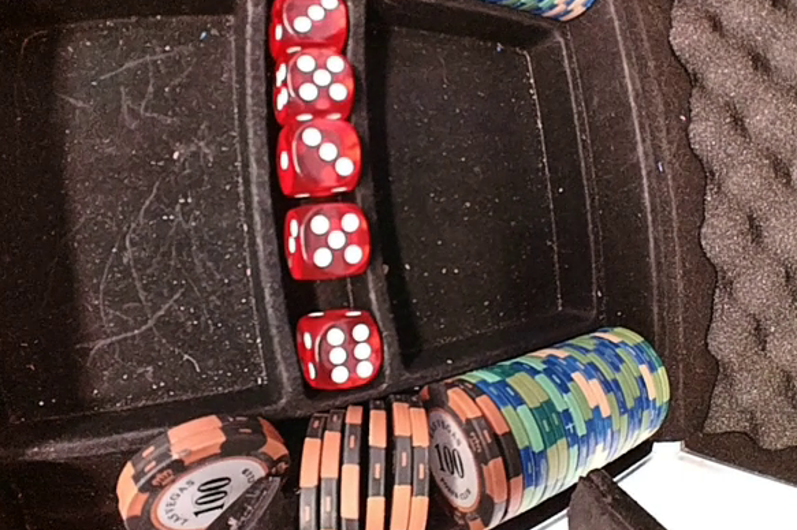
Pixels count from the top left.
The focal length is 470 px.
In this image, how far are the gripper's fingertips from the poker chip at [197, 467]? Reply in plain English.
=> Right now, the poker chip at [197, 467] is 2.0 inches from the gripper tips.
